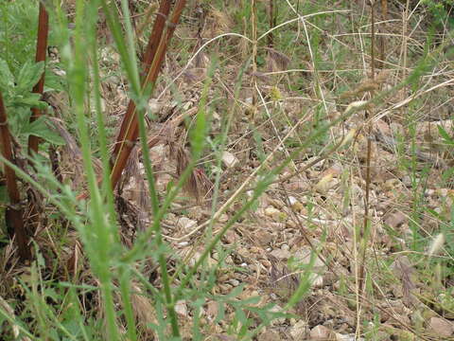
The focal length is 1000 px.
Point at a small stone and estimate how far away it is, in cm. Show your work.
Pixel: (306, 257)
Opposite edges: (296, 251), (323, 264)
Span in pixels = √((323 - 296)² + (264 - 251)²) = 30 px
Actual span ≈ 5.2 cm
Distance from the camera = focal length × actual span / span in pixels = 1000 × 5.2 / 30 = 173.3 cm
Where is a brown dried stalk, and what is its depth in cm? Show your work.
Pixel: (40, 59)
Opposite edges: (30, 152), (43, 6)
Span in pixels = √((43 - 30)² + (152 - 6)²) = 147 px
Actual span ≈ 19.7 cm
Distance from the camera = focal length × actual span / span in pixels = 1000 × 19.7 / 147 = 134.0 cm
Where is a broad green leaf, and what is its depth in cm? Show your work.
Pixel: (43, 132)
Opposite edges: (29, 124), (64, 143)
Span in pixels = √((64 - 29)² + (143 - 124)²) = 40 px
Actual span ≈ 5.3 cm
Distance from the camera = focal length × actual span / span in pixels = 1000 × 5.3 / 40 = 132.5 cm
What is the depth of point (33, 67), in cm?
131.4
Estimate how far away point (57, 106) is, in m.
1.453
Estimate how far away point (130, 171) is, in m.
1.417
